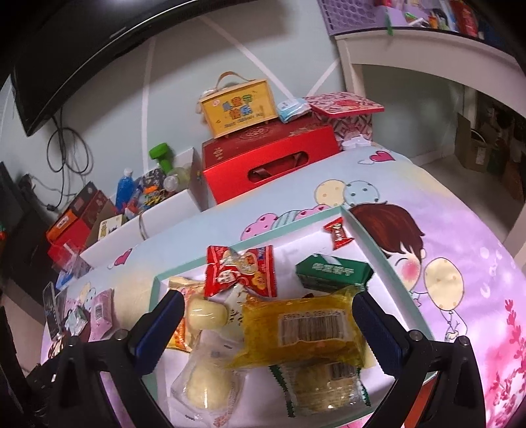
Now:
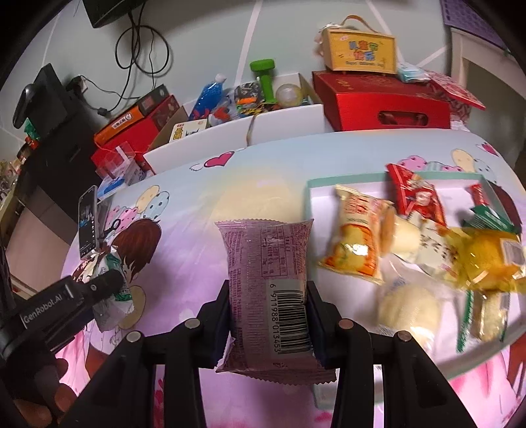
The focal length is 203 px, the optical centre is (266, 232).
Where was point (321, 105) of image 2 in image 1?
[186, 191]
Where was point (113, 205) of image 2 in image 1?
[67, 297]
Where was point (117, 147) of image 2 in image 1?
[64, 244]
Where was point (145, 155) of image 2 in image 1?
[81, 255]
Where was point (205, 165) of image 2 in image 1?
[115, 263]
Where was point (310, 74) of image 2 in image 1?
[201, 146]
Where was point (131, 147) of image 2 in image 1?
[74, 244]
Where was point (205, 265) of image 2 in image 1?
hidden
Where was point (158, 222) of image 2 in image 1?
[90, 314]
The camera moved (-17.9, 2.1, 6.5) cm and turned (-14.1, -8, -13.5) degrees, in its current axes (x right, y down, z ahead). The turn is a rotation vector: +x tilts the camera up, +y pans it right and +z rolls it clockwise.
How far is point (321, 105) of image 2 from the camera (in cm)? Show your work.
In image 1: (186, 191)
Lens distortion: too large to triangulate
Estimated depth ≈ 31.2 cm
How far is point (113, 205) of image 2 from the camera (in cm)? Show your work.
In image 1: (67, 297)
Lens distortion: too large to triangulate
Estimated depth ≈ 37.8 cm
